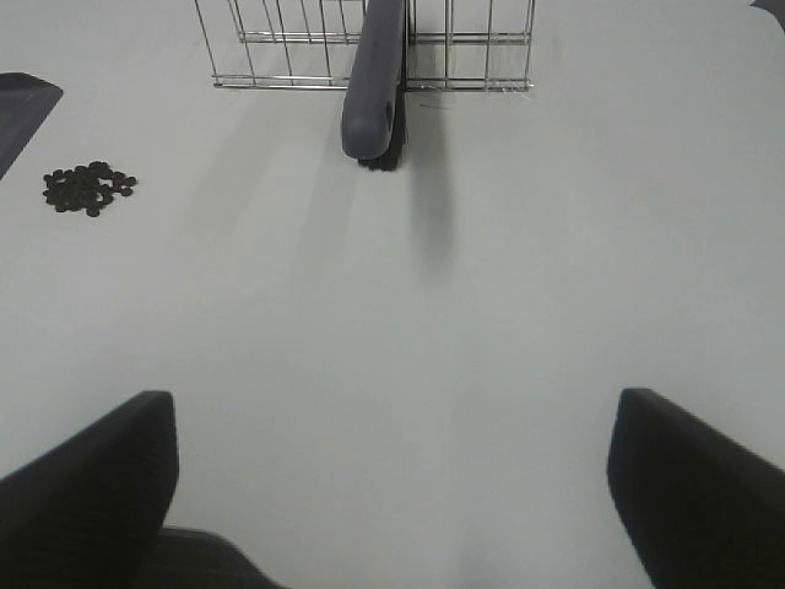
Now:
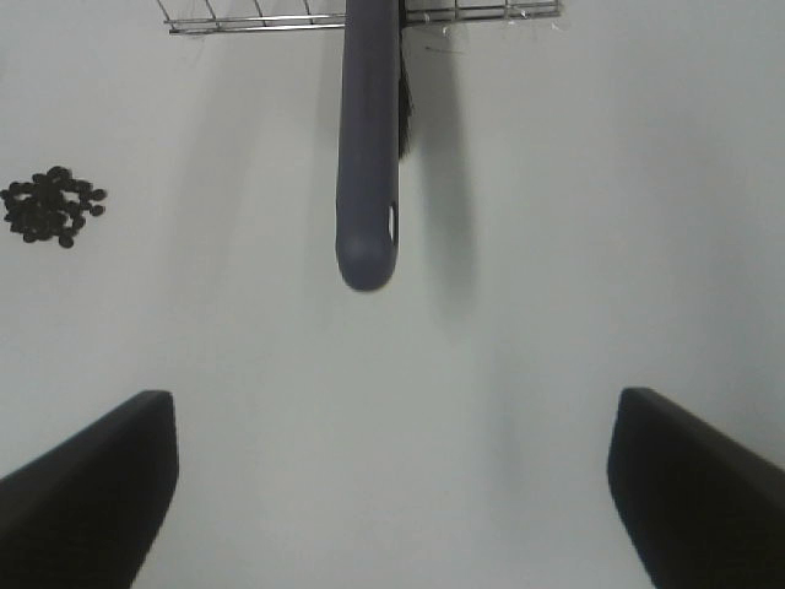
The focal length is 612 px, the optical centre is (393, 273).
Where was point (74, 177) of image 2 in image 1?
[111, 168]
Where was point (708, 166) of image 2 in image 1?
[650, 185]
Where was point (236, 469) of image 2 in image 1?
[213, 392]
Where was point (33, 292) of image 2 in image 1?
[53, 247]
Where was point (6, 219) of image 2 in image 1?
[44, 193]
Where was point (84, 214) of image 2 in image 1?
[114, 194]
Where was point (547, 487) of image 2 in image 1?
[515, 416]
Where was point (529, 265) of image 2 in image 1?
[501, 245]
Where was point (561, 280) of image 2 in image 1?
[528, 257]
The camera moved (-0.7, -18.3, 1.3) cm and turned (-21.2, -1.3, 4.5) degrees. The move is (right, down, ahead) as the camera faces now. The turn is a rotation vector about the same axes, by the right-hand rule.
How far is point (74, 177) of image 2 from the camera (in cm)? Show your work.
Same point in image 1: (111, 168)
Lens distortion: small
Without the rotation = (111, 168) rotated by (21.2, 1.3, -4.5) degrees = (72, -64)
Disparity in y = -64 - 177 = -241 px
Pixels from centre = -64 - 273 = -337 px
Depth = (focal length * move down - pixels from centre * move ahead) / disparity = (612 * (-18.3) - (-337) * 1.3) / (-241) = (-11199.6 - (-438.1)) / (-241) = -10761.5 / (-241) = 44.7 cm
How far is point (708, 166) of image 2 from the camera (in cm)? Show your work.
Same point in image 1: (650, 185)
Lens distortion: small
Without the rotation = (650, 185) rotated by (21.2, 1.3, -4.5) degrees = (686, -99)
Disparity in y = -99 - 166 = -265 px
Pixels from centre = -99 - 273 = -372 px
Depth = (focal length * move down - pixels from centre * move ahead) / disparity = (612 * (-18.3) - (-372) * 1.3) / (-265) = (-11199.6 - (-483.6)) / (-265) = -10716 / (-265) = 40.4 cm
